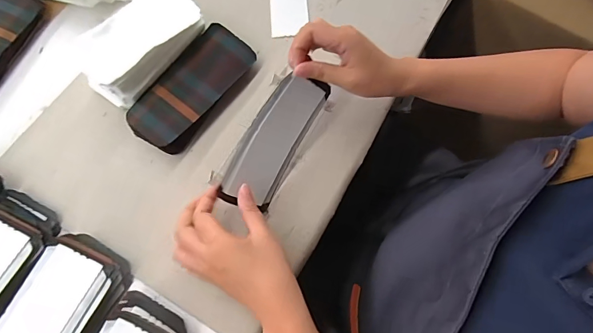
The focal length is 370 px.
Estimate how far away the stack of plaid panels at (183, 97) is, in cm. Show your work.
Endpoints: (233, 33), (144, 141)
Physical size ≈ 17.4 cm
Size in the image = √((233 - 144)² + (141 - 33)²) = 140 px
Depth = focal length · physical size / size in the image = 370 · 17.4 / 140 = 46.0 cm
